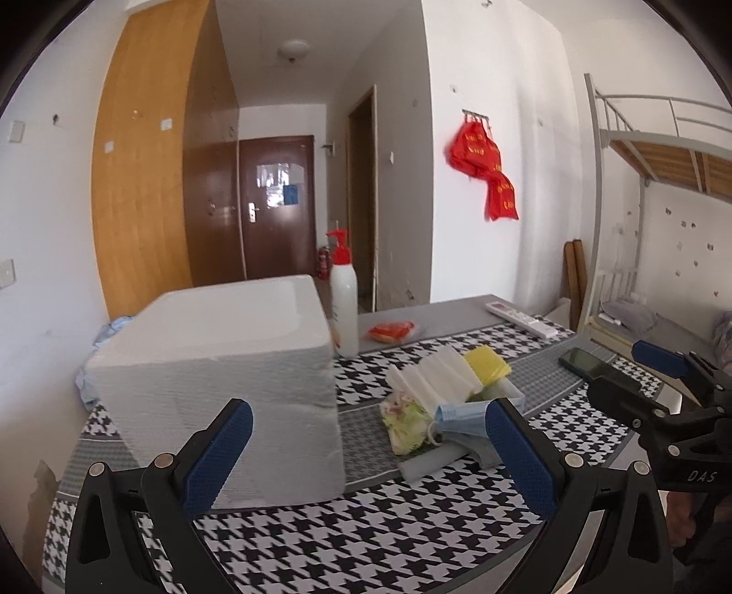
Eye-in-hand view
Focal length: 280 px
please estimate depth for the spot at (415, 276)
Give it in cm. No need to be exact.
171 centimeters
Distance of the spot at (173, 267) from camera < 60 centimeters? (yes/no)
no
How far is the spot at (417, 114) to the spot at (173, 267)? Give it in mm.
1568 millimeters
